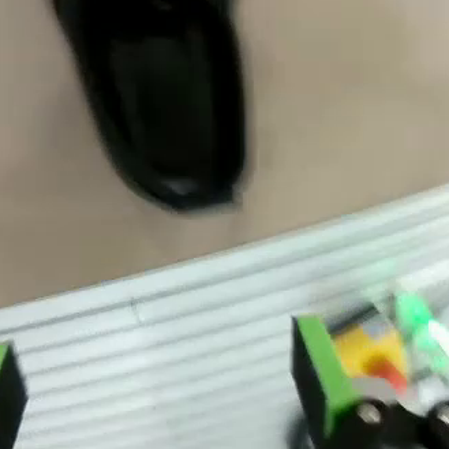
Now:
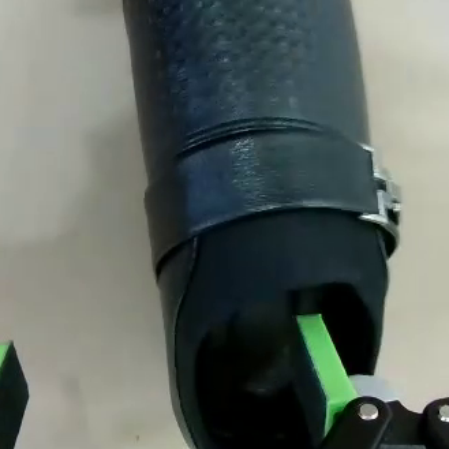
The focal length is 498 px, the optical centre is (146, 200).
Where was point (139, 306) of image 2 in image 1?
[79, 104]
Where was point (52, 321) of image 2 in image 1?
[13, 130]
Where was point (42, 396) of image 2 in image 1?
[17, 207]
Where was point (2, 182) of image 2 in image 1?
out of view
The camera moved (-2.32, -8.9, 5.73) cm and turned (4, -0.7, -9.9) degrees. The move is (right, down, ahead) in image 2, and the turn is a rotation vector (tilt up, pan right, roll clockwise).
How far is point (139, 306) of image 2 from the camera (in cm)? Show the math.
Same point in image 1: (79, 104)
Lens distortion: small
With the camera's turn undone = (79, 104) rotated by (-4, 0.7, 9.9) degrees = (100, 130)
Disparity in y = 130 - 306 = -176 px
Pixels from centre = 130 - 200 = -70 px
Depth = (focal length · move down - pixels from centre · move ahead) / disparity = (498 · (-8.9) - (-70) · 5.73) / (-176) = (-4432.2 - (-401.1)) / (-176) = -4031.1 / (-176) = 22.9 cm
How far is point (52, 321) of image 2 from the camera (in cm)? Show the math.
Same point in image 1: (13, 130)
Lens distortion: small
With the camera's turn undone = (13, 130) rotated by (-4, 0.7, 9.9) degrees = (31, 144)
Disparity in y = 144 - 321 = -177 px
Pixels from centre = 144 - 200 = -56 px
Depth = (focal length · move down - pixels from centre · move ahead) / disparity = (498 · (-8.9) - (-56) · 5.73) / (-177) = (-4432.2 - (-320.88)) / (-177) = -4111.32 / (-177) = 23.2 cm
